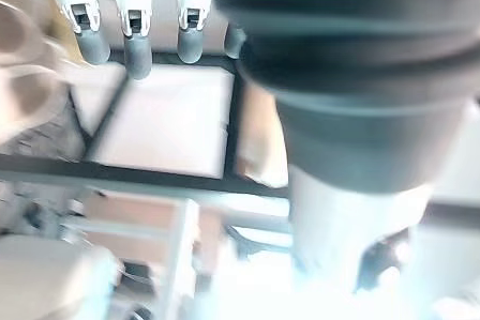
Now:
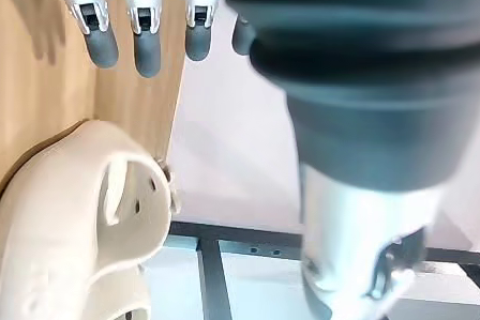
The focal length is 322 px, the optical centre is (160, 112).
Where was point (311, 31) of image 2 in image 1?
on the gripper
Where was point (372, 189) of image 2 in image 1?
on the gripper
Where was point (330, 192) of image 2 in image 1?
on the gripper
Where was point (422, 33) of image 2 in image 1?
on the gripper
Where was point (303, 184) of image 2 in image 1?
on the gripper
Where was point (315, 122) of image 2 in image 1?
on the gripper
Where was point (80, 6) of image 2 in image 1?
on the gripper
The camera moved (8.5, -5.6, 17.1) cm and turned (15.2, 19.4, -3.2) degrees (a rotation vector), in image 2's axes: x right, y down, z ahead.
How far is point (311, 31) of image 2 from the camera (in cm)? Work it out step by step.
Match in image 1: it moves with the camera, so can't triangulate
Depth by eye ≈ 5.4 cm
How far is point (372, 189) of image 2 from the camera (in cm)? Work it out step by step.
Match in image 1: it moves with the camera, so can't triangulate
Depth by eye ≈ 6.0 cm
